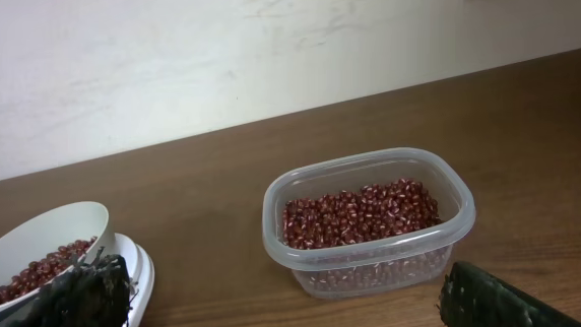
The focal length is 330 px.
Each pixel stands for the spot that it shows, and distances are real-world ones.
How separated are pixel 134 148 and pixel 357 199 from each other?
0.507m

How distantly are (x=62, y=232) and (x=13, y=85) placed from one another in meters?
0.409

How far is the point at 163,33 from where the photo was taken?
547 mm

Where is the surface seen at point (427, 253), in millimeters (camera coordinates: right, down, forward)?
(100, 66, 243)

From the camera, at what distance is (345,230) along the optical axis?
28.6 centimetres

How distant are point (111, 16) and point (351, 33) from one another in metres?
0.402

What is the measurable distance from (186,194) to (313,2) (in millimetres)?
368

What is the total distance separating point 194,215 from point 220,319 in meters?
0.164

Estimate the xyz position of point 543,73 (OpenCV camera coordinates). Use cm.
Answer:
(42.6, -15.1, 54.4)

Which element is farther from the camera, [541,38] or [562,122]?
[541,38]

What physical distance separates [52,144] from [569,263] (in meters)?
0.789

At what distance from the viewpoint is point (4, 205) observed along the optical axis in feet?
1.856

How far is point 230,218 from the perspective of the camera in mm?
401

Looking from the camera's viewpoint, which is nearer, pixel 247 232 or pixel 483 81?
pixel 247 232

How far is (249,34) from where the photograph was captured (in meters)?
0.556

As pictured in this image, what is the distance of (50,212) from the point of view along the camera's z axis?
1.086ft

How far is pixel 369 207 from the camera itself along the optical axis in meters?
0.300

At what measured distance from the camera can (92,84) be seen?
1.914 feet

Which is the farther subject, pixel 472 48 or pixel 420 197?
pixel 472 48

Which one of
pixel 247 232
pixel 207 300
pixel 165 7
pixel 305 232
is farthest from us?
pixel 165 7

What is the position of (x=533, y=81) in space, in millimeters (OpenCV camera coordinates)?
(396, -133, 528)

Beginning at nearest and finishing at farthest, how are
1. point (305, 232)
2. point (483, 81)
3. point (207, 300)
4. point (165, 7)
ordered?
point (305, 232), point (207, 300), point (165, 7), point (483, 81)

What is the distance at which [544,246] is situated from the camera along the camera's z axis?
10.88 inches
